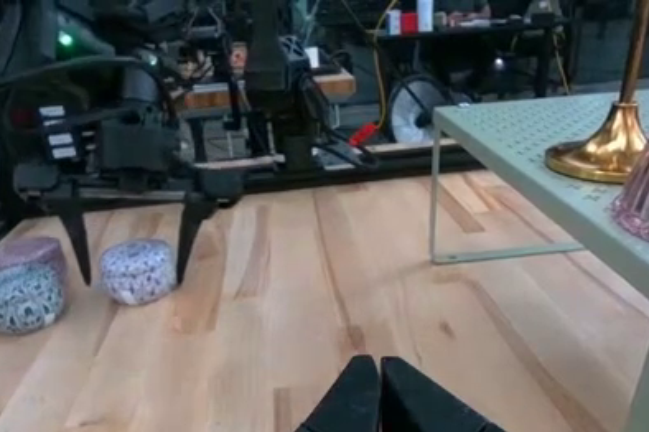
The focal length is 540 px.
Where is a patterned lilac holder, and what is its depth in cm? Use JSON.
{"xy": [139, 281], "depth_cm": 44.5}
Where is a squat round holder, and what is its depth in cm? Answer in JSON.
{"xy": [18, 295], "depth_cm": 41.4}
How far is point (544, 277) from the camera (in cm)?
45.6
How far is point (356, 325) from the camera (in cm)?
41.2
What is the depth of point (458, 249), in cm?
51.3
